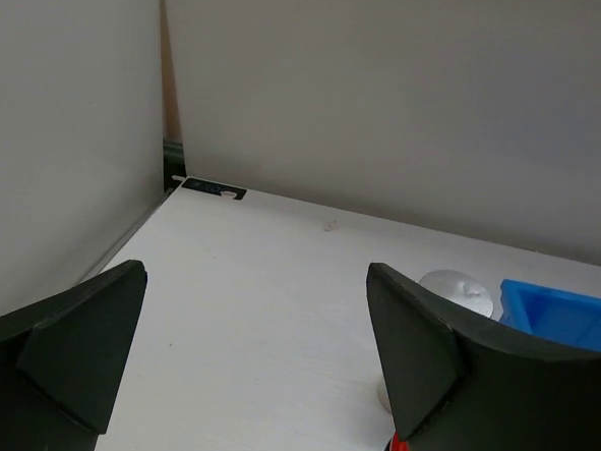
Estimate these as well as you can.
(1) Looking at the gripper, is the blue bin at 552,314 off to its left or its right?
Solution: From what I can see, right.
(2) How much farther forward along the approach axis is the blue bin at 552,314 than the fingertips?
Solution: Around 0.098 m to go.
